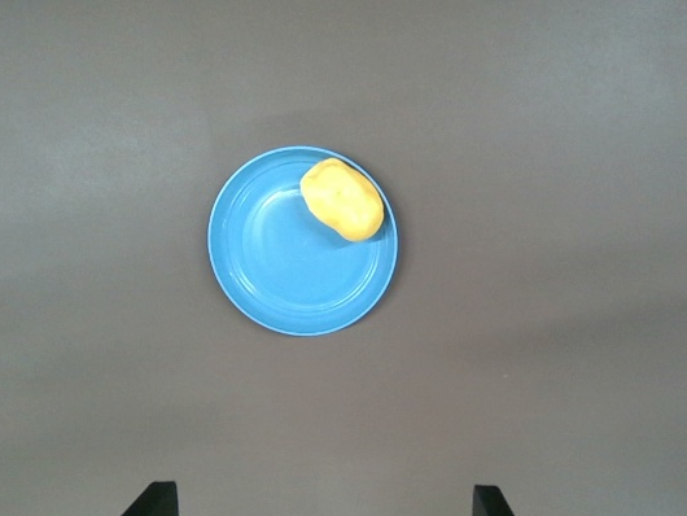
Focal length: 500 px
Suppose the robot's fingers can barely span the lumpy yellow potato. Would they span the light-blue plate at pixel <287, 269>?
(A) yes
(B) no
(B) no
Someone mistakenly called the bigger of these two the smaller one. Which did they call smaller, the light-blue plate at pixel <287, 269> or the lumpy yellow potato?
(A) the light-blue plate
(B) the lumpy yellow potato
(A) the light-blue plate
